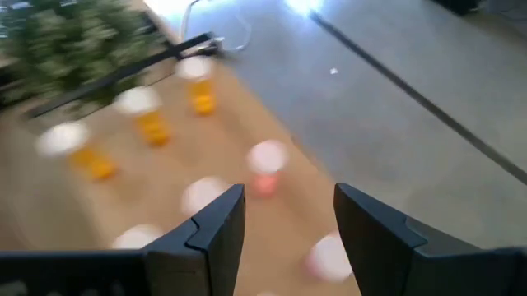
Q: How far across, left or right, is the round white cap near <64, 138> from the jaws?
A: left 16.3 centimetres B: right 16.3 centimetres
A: A: left 16.3 centimetres
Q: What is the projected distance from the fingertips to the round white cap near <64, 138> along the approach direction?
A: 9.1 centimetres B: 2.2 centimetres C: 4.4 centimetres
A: A: 9.1 centimetres
